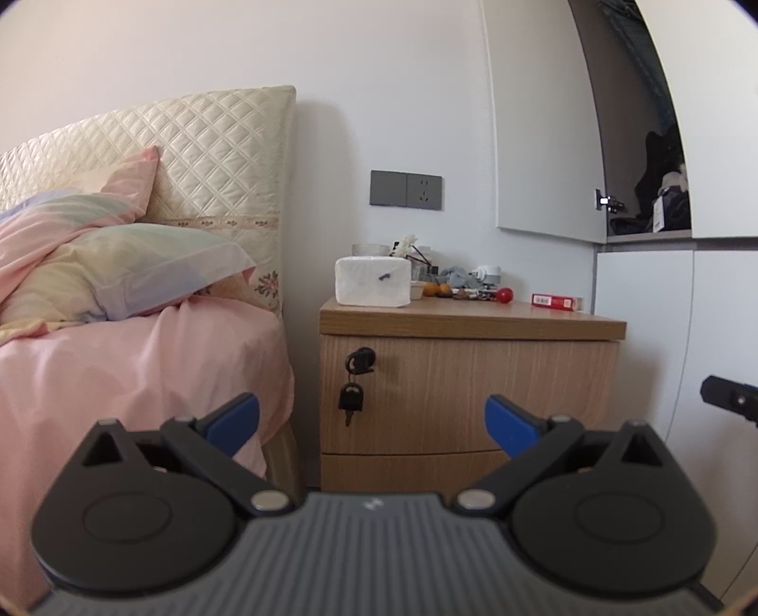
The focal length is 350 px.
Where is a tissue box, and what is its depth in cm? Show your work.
Position in the image: (364, 281)
Edges: (335, 280), (410, 282)
Apparent size = √((410 − 335)² + (282 − 280)²) = 75 px
Real size ≈ 8.9 cm
Distance from the camera = focal length × real size / apparent size = 350 × 8.9 / 75 = 41.5 cm
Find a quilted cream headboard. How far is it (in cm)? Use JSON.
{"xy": [225, 144], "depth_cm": 63.0}
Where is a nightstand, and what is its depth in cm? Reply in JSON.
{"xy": [419, 435], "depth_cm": 39.7}
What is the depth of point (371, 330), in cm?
37.0
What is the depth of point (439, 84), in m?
0.776
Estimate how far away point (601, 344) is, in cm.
40.1
